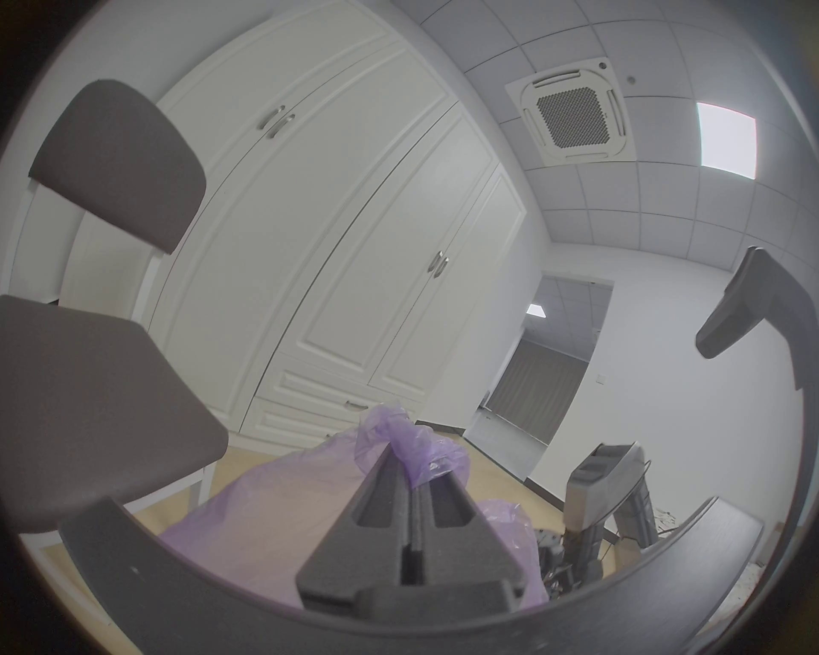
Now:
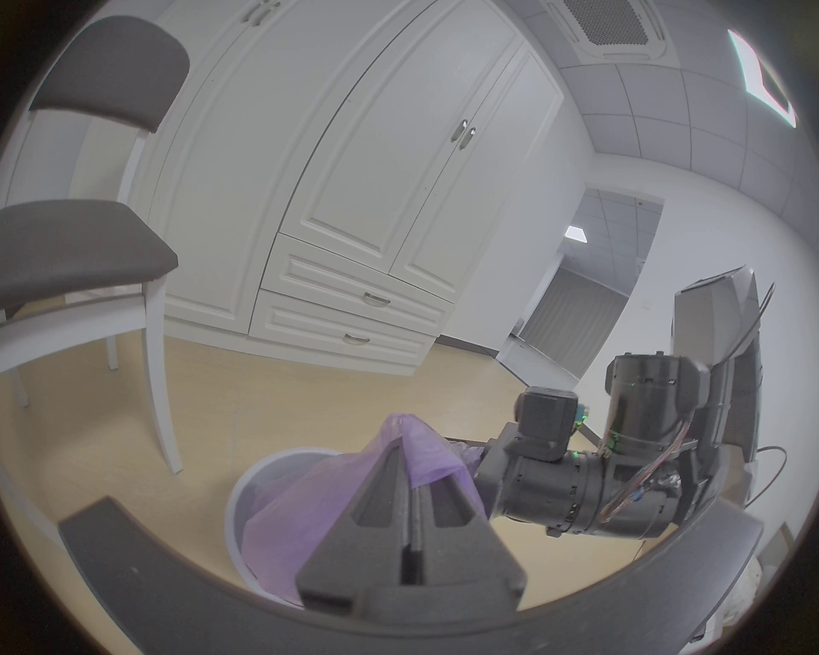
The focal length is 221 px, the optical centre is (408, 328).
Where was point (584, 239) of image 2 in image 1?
[543, 315]
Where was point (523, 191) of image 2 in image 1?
[487, 286]
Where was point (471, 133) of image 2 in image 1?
[445, 261]
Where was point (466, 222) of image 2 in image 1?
[436, 337]
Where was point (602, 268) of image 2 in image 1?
[561, 338]
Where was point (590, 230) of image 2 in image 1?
[548, 307]
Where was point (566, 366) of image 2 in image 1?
[533, 433]
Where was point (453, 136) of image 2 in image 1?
[429, 267]
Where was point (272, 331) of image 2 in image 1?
[262, 430]
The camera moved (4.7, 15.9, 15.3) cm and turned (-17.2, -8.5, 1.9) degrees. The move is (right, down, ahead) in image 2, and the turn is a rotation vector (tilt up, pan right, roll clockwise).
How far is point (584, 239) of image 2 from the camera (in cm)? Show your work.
Match in image 1: (543, 315)
Lens distortion: too large to triangulate
Depth ≈ 377.0 cm
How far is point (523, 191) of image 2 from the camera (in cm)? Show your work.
Match in image 1: (487, 286)
Lens distortion: too large to triangulate
Depth ≈ 153.1 cm
